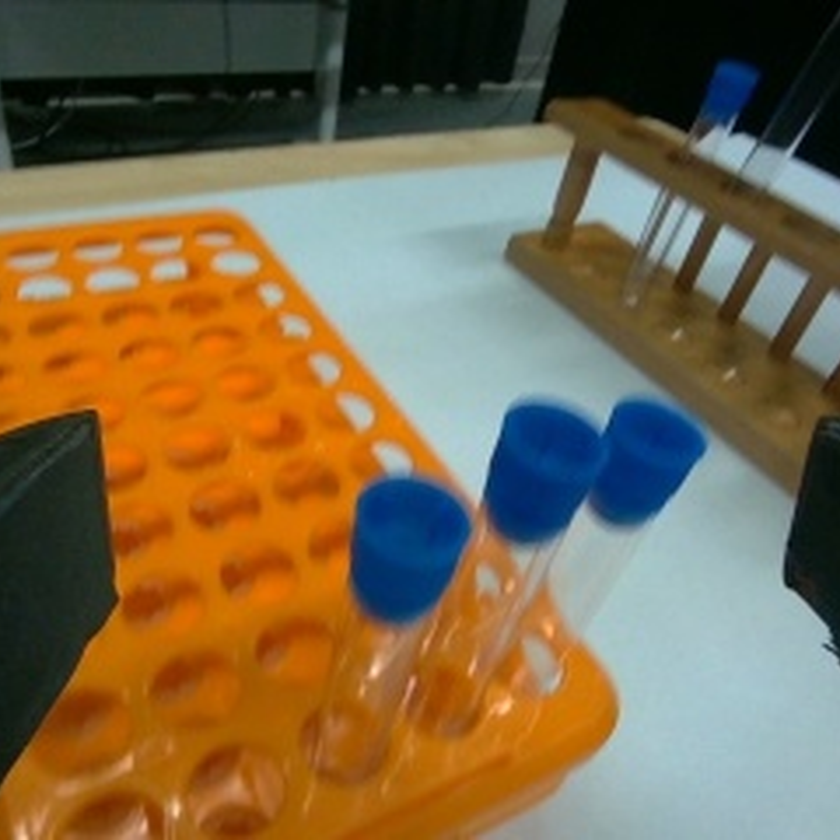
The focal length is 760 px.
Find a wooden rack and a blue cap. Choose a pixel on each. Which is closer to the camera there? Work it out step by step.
Wooden rack: at (729, 369), depth ~ 33.8 cm
Blue cap: at (411, 533), depth ~ 10.5 cm
Depths: 10.5 < 33.8
Answer: blue cap
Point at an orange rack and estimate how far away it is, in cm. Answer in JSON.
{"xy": [145, 320], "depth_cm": 25.1}
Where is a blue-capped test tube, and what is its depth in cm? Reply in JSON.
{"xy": [736, 78], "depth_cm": 28.9}
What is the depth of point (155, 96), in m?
2.13
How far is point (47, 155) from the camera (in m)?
1.80
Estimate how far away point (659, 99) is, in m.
1.39
